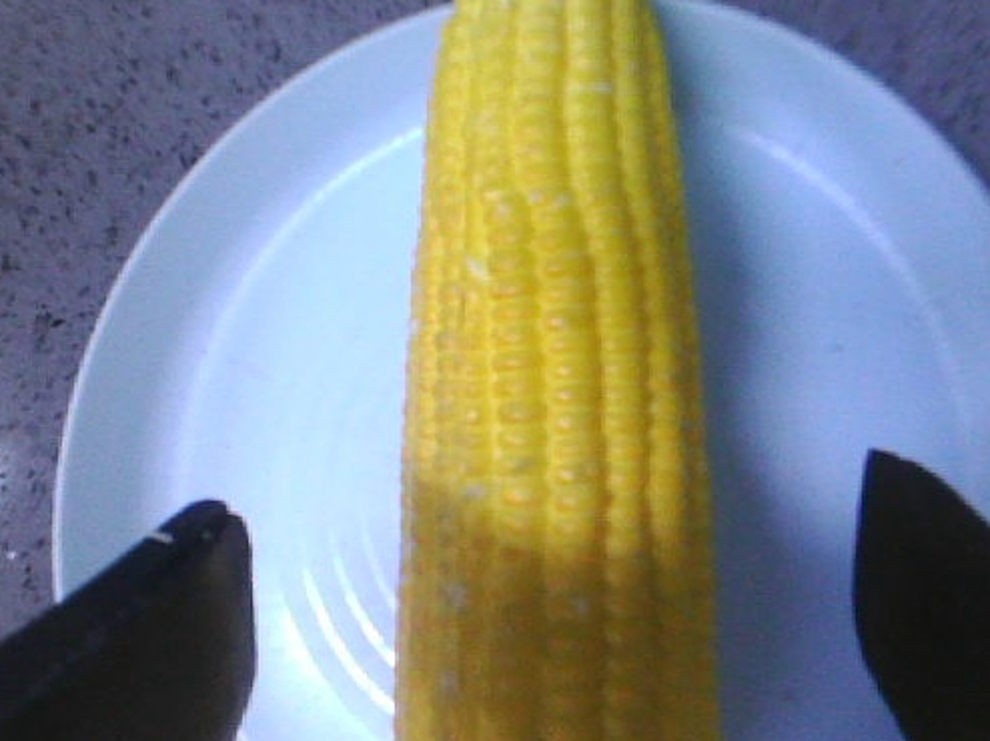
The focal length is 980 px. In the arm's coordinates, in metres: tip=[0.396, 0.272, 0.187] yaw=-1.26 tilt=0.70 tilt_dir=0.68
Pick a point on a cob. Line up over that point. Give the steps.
Cob: at (558, 619)
Going straight down, the gripper lands at: (602, 567)
Gap right in the image ≈ -0.005 m
Gap up in the image ≈ -0.007 m
Image right, in the arm's axes = (cos(yaw), sin(yaw)) = (cos(-1.26), sin(-1.26)) = (0.306, -0.952)
Image up, in the arm's axes = (-sin(yaw), cos(yaw)) = (0.952, 0.306)
Move = gap right × image right + gap up × image up = -0.005 × (0.306, -0.952) + (-0.007) × (0.952, 0.306) = (-0.008, 0.003) m
Goal = tip + move = (0.396, 0.272) + (-0.008, 0.003) = (0.388, 0.275) m
Distance to move = √((-0.008)² + 0.003²) = 0.009 m
Lined up before moving (within 0.02 m)? 0.009 < 0.02, so yes
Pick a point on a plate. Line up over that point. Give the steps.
Plate: at (878, 313)
Going straight down, the gripper lands at: (602, 567)
Gap right in the image ≈ 0.040 m
Gap up in the image ≈ 0.044 m
Image right, in the arm's axes = (cos(yaw), sin(yaw)) = (cos(-1.26), sin(-1.26)) = (0.306, -0.952)
Image up, in the arm's axes = (-sin(yaw), cos(yaw)) = (0.952, 0.306)
Move = gap right × image right + gap up × image up = 0.040 × (0.306, -0.952) + 0.044 × (0.952, 0.306) = (0.054, -0.025) m
Goal = tip + move = (0.396, 0.272) + (0.054, -0.025) = (0.450, 0.247) m
Distance to move = √(0.054² + (-0.025)²) = 0.060 m
Lined up before moving (within 0.02 m)? 0.060 ≥ 0.02, so no
